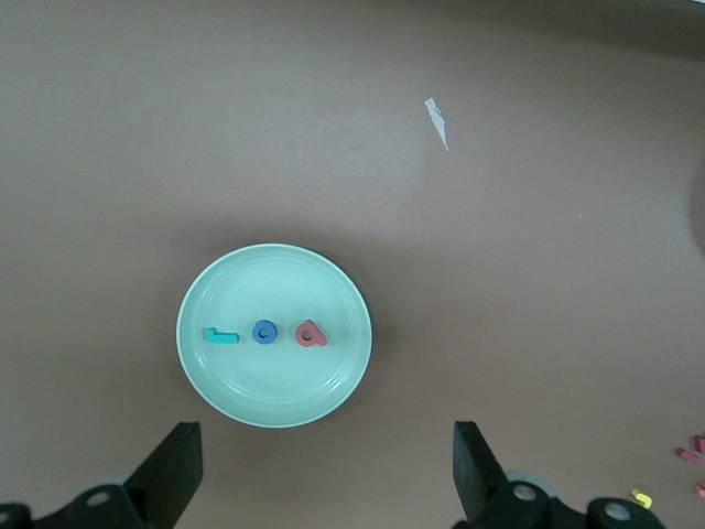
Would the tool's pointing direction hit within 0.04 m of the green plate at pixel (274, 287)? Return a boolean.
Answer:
false
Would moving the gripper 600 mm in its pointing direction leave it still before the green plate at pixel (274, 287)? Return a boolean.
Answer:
false
